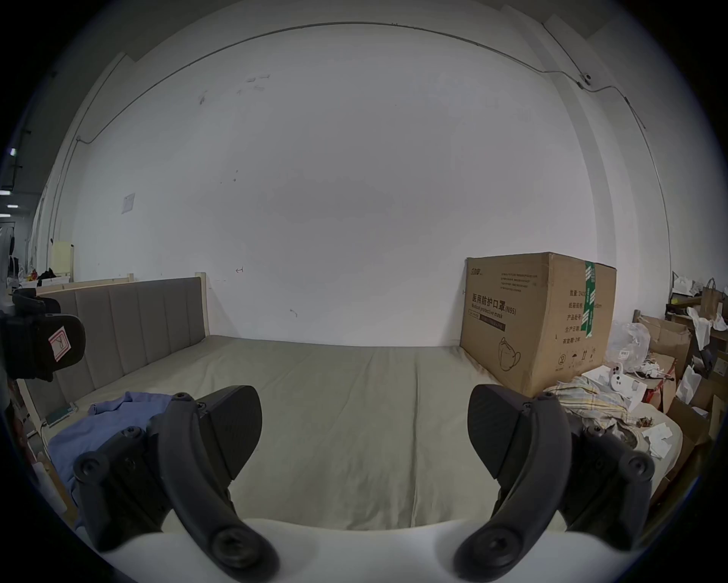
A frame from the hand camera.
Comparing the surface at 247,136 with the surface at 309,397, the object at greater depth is the surface at 247,136.
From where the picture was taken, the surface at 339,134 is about 100.9 centimetres away.
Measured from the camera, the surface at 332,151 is 102.0 centimetres away.
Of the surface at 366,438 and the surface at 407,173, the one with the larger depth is the surface at 407,173.
